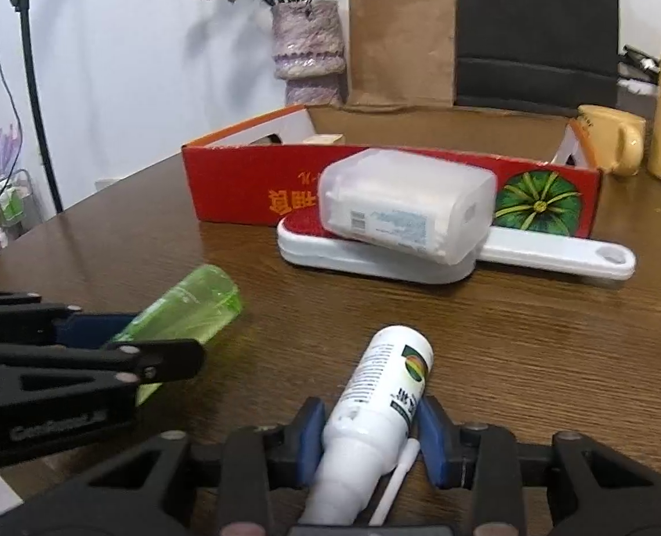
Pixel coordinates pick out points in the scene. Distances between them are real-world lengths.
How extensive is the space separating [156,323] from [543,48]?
0.632m

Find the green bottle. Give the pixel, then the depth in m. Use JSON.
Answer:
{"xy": [185, 308], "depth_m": 0.196}

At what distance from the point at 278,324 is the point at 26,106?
1818 millimetres

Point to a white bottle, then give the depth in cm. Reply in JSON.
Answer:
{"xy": [379, 409], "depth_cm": 12.7}

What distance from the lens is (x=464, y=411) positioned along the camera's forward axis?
0.168 metres

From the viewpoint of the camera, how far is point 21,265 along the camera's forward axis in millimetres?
369

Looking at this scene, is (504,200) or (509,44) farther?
(509,44)

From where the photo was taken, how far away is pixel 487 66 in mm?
585

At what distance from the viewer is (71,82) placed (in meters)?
1.176

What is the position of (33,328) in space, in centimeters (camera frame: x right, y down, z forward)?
(-14.1, 2.5, 16.7)

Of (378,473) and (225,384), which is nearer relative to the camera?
(378,473)

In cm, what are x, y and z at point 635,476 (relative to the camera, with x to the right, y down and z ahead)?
(5.8, 3.9, 6.0)

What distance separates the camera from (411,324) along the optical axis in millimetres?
226

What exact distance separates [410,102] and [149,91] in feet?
2.484

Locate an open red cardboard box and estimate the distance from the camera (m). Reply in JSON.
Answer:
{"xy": [255, 183], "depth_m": 0.339}

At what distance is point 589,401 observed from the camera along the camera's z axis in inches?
6.33

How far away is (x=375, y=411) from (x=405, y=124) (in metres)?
0.426

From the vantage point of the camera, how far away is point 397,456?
12.5 cm

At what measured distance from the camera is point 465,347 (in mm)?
205

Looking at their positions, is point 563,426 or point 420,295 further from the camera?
point 420,295
